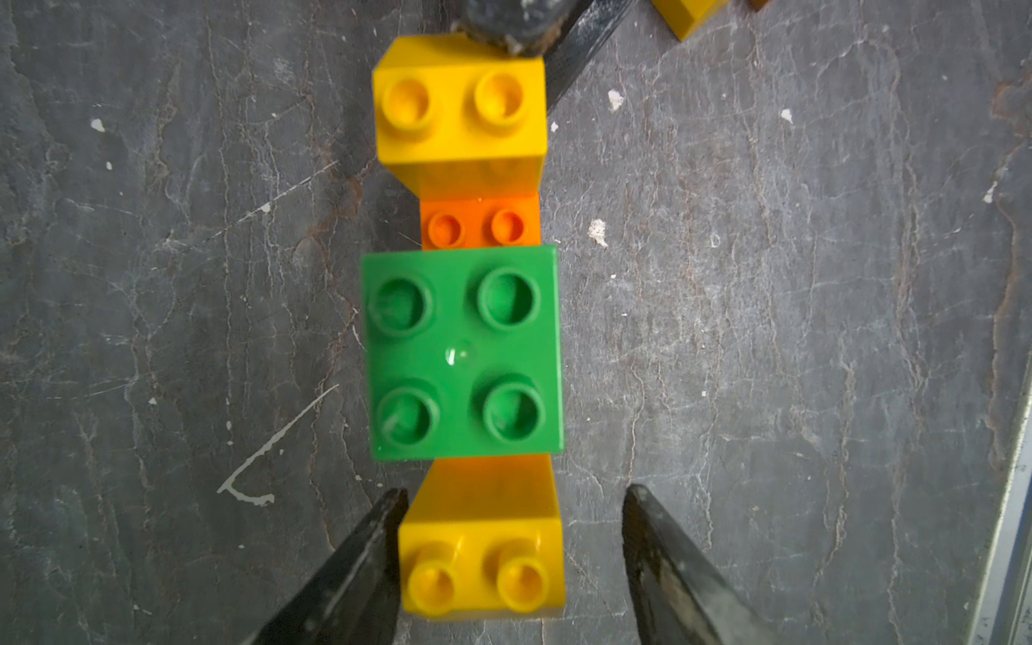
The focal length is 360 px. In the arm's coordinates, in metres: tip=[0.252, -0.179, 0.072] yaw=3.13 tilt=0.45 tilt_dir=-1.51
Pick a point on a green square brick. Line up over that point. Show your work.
Green square brick: at (464, 364)
Where the gripper would land: (514, 512)
Gap right in the image ≈ -0.008 m
Gap up in the image ≈ 0.041 m
Image right, in the arm's axes = (cos(yaw), sin(yaw)) = (cos(3.13), sin(3.13)) = (-1.000, 0.012)
Image up, in the arm's axes = (-sin(yaw), cos(yaw)) = (-0.012, -1.000)
Move = gap right × image right + gap up × image up = -0.008 × (-1.000, 0.012) + 0.041 × (-0.012, -1.000) = (0.008, -0.041) m
Target = tip + move = (0.252, -0.179) + (0.008, -0.041) = (0.260, -0.220) m
Distance to move = √(0.008² + (-0.041)²) = 0.042 m
Already lined up (within 0.02 m)? 0.042 ≥ 0.02, so no
